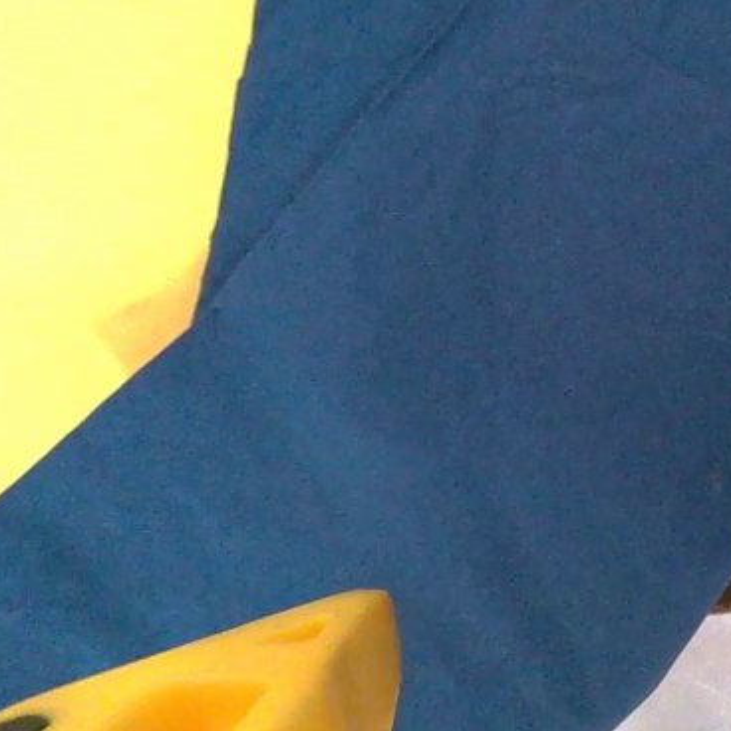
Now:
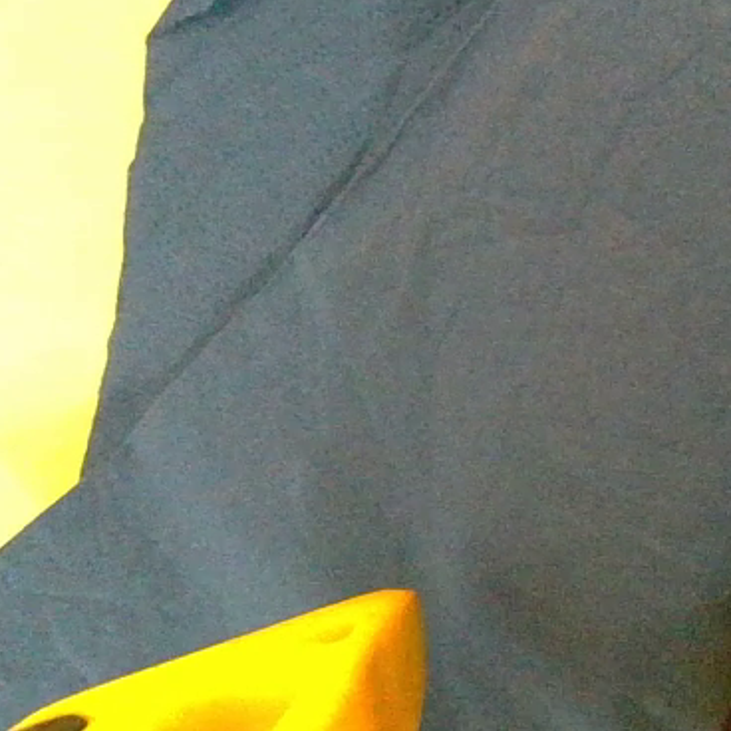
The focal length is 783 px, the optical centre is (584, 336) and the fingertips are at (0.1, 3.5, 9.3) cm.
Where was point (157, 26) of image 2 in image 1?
out of view
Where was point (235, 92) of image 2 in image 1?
[333, 16]
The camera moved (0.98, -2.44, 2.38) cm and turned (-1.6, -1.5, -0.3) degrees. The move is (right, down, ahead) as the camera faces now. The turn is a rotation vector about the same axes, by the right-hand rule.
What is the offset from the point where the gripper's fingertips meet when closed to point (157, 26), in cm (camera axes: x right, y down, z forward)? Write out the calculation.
Same point in image 1: out of view, so can't triangulate
Estimated depth ≈ 12.0 cm
Right of the camera = (x - centre x) * depth / focal length = (157 - 584) * 12.0 / 783 = -6.5 cm
Down from the camera = (y - centre y) * depth / focal length = (26 - 336) * 12.0 / 783 = -4.8 cm
Offset = (right, down, depth) - fingertips = (-6.5, -4.8, 12.0) - (0.1, 3.5, 9.3) = (-6.6, -8.3, 2.7) cm
If I closed now, would that point be between the fingertips? no
